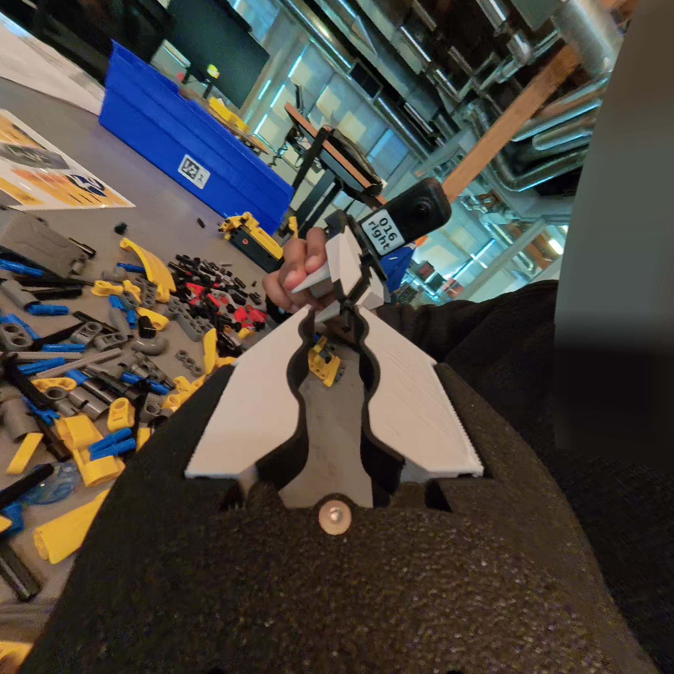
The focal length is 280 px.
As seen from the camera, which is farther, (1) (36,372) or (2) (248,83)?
(2) (248,83)

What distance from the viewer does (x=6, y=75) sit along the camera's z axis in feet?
1.06

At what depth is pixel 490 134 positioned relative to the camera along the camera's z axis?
2464 mm

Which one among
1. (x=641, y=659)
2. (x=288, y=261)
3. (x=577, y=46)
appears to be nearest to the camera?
(x=641, y=659)

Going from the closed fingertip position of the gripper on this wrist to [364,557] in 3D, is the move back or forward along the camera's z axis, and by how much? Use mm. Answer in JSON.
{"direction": "back", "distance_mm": 106}

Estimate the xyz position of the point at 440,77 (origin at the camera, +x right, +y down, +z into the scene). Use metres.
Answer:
(1.302, -3.274, 3.562)

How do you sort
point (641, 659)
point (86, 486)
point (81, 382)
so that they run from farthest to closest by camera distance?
point (81, 382), point (86, 486), point (641, 659)

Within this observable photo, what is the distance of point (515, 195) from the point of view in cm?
378.1

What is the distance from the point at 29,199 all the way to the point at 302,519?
0.993ft

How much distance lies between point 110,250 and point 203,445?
24.1 centimetres

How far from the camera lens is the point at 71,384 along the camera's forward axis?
0.443 feet

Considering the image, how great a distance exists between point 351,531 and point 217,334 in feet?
0.69

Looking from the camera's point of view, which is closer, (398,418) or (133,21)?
(398,418)

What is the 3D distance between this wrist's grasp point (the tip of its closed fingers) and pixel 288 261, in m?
0.12

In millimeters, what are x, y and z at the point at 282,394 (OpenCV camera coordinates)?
(-16, 17, 83)

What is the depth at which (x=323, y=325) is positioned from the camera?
408mm

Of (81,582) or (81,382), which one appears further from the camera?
(81,382)

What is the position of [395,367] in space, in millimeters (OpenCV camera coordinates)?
(20, 10, 94)

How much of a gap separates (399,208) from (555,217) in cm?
409.7

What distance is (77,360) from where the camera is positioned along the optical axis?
145 millimetres

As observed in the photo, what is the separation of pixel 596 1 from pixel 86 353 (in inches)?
123.98

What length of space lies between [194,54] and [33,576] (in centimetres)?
662.0

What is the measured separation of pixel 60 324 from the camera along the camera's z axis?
6.13 inches

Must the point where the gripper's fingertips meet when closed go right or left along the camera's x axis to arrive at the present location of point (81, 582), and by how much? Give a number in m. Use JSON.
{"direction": "left", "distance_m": 0.042}

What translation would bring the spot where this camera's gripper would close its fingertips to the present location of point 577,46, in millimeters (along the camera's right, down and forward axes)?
(1615, -1935, 1745)

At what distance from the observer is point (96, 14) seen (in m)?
1.36

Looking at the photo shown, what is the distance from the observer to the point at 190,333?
0.22 meters
